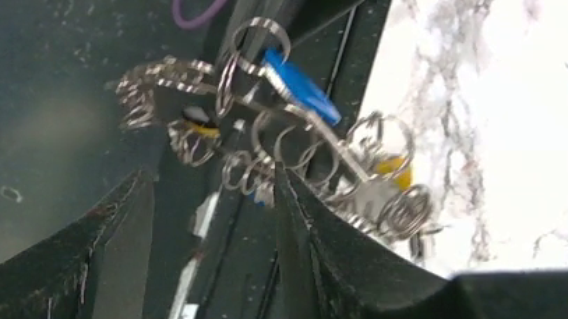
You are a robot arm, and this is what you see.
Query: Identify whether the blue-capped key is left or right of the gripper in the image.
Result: right
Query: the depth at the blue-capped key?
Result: approx. 17.8 centimeters
